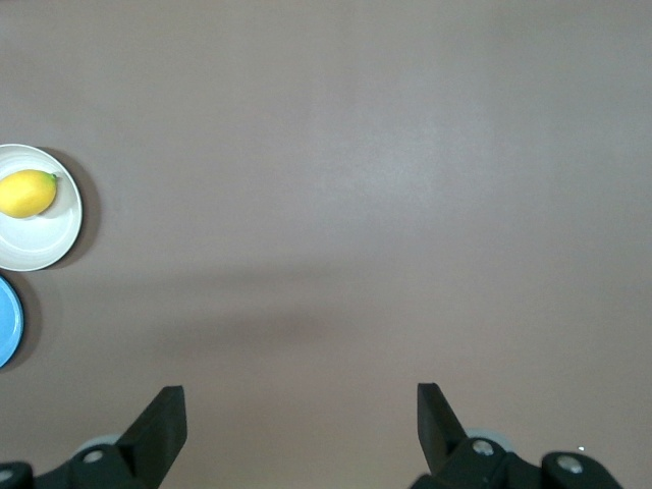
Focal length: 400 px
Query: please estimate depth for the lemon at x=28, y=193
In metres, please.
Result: ~0.574m
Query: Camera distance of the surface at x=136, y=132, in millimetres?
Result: ~619mm
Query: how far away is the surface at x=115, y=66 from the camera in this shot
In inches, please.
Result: ~24.0in
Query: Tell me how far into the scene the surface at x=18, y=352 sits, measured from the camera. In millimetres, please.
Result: ~660mm
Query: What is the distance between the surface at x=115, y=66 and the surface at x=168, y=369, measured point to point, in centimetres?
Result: ~49.3cm
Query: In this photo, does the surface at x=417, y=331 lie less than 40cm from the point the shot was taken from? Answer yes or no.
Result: no
